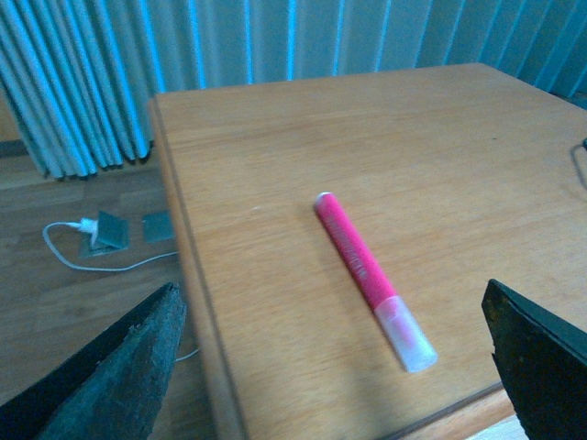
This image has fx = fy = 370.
(1) The pink marker — depth? A rough figure will do.
Solution: 0.21 meters
